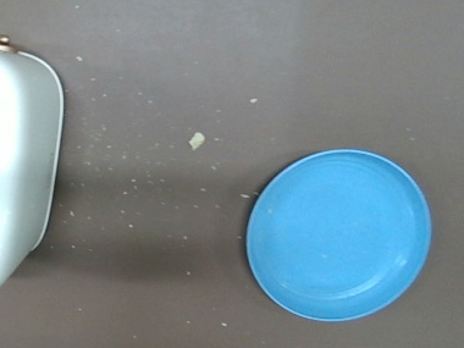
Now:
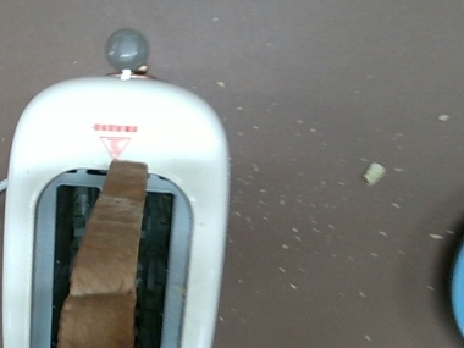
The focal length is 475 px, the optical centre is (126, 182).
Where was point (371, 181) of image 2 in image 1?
[195, 146]
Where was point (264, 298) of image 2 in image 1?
[107, 233]
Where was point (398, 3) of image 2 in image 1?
[221, 6]
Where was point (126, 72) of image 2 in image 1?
out of view
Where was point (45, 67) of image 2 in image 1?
out of view
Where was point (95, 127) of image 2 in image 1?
out of view
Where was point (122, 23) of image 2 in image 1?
[5, 4]
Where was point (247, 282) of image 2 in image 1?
[94, 219]
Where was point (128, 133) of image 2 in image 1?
out of view
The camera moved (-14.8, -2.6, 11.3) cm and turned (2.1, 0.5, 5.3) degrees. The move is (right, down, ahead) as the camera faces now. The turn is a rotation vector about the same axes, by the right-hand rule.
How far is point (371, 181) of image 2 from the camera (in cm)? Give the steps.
Same point in image 1: (195, 146)
Lens distortion: small
Corrected for the turn = (195, 146) rotated by (-2.1, -0.5, -5.3) degrees = (188, 157)
Shift in x = 188 - 371 = -183 px
Pixels from centre = 188 - 126 = 62 px
Depth = (focal length × move right - pixels from centre × move ahead) / shift = (475 × (-14.8) - 62 × 11.3) / (-183) = (-7030 - 700.6) / (-183) = -7730.6 / (-183) = 42.2 cm
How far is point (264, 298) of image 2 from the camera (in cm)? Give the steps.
Same point in image 1: (107, 233)
Lens distortion: small
Corrected for the turn = (107, 233) rotated by (-2.1, -0.5, -5.3) degrees = (108, 252)
Shift in x = 108 - 264 = -156 px
Pixels from centre = 108 - 126 = -18 px
Depth = (focal length × move right - pixels from centre × move ahead) / shift = (475 × (-14.8) - (-18) × 11.3) / (-156) = (-7030 - (-203.4)) / (-156) = -6826.6 / (-156) = 43.8 cm
